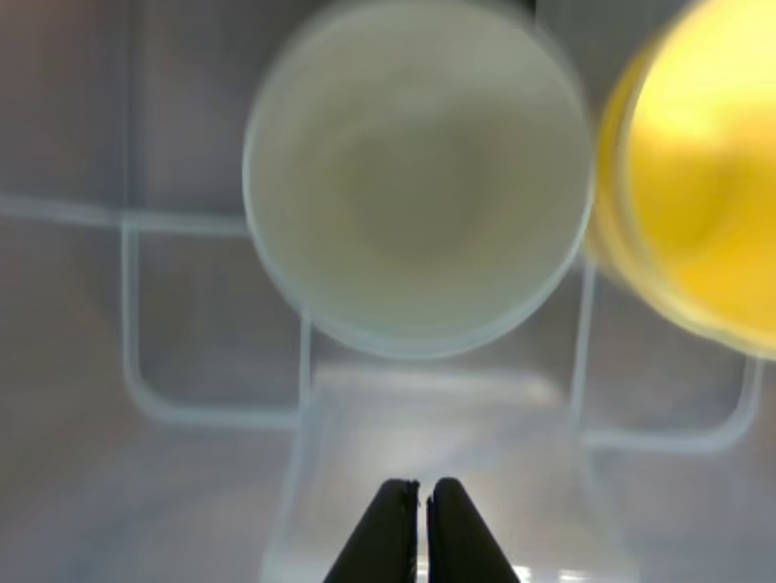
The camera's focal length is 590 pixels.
Own-frame vertical gripper shift toward the cup at <418, 164> = up
TCP to the cup at <418, 164> along tool axis (inches) = 5.5
